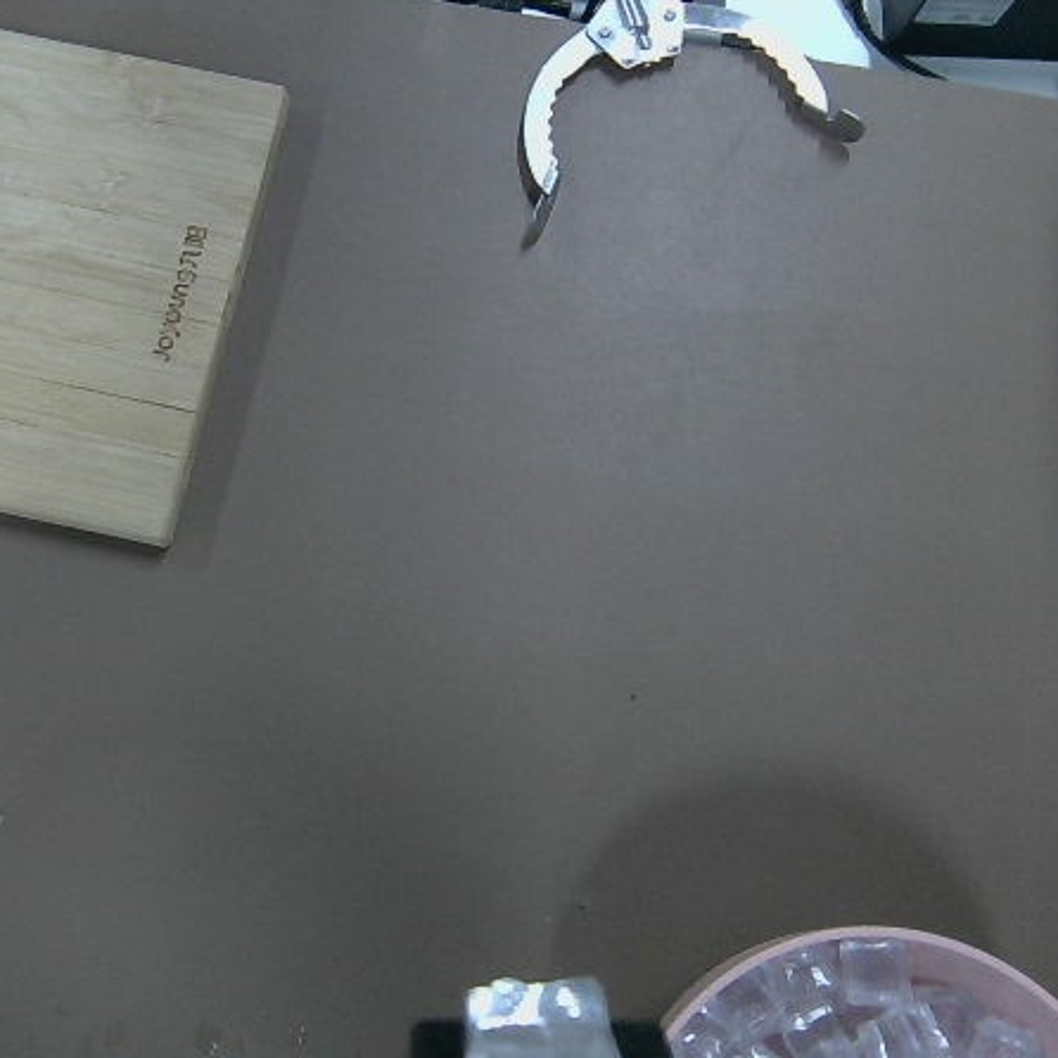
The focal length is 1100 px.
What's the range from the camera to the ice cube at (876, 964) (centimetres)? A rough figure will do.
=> I'd estimate 41 centimetres.
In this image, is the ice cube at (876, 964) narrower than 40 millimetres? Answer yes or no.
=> Yes.
